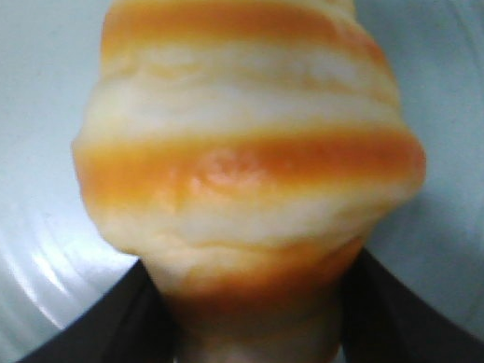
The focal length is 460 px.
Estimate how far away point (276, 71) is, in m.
0.086
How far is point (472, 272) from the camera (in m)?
0.128
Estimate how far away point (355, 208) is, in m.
0.085
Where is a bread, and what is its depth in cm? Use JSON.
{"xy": [245, 147], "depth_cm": 8.0}
